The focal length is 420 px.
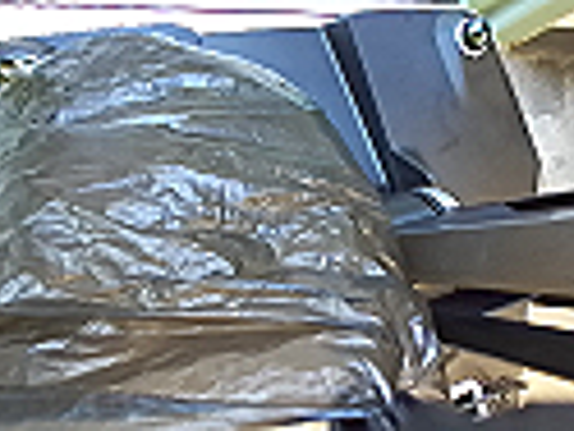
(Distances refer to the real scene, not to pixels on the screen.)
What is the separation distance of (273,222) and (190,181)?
0.131 ft

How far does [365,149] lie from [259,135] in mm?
339

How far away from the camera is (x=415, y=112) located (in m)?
0.53

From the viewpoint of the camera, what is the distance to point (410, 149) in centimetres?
51.5

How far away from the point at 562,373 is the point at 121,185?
22.0 cm

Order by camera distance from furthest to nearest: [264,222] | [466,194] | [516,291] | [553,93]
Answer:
[553,93], [466,194], [516,291], [264,222]

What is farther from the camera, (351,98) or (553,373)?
(351,98)

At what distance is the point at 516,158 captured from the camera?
1.860 ft

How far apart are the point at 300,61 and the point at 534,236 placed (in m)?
0.41

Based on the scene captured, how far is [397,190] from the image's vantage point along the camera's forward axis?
52.3 centimetres

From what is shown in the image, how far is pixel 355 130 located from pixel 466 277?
335 mm

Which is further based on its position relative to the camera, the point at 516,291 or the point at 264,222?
the point at 516,291

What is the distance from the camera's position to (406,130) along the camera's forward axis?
51.8 cm

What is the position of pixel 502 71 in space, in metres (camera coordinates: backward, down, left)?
(-0.576, -0.202, -0.301)

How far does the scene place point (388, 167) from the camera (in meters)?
0.51

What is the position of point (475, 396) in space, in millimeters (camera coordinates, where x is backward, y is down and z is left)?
(-483, 212, -220)

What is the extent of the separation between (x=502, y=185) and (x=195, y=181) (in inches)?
19.63

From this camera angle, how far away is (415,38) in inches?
21.41

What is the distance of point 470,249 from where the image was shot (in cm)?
21.3

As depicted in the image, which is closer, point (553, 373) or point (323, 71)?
point (553, 373)

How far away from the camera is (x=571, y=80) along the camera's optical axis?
1.09 metres

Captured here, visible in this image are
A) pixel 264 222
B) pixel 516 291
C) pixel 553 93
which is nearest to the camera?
pixel 264 222

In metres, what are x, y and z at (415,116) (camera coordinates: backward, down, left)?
(-0.525, -0.125, -0.163)
